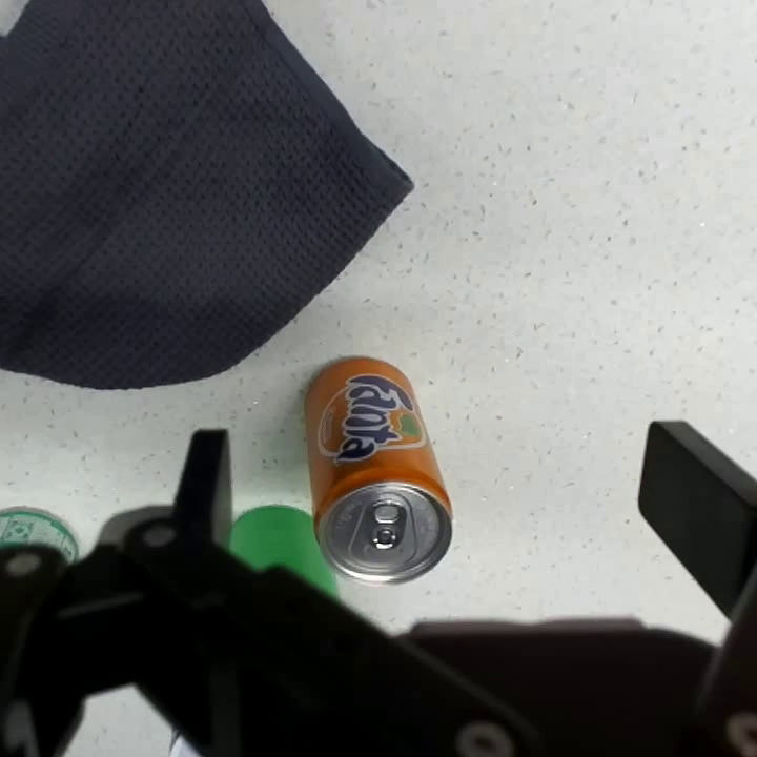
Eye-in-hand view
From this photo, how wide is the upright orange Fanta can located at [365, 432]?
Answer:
5.2 centimetres
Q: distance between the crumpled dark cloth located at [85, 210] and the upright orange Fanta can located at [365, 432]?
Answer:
14.5 centimetres
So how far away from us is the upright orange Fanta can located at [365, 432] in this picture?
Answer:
32.8 centimetres
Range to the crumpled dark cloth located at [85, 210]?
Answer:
29.9 centimetres
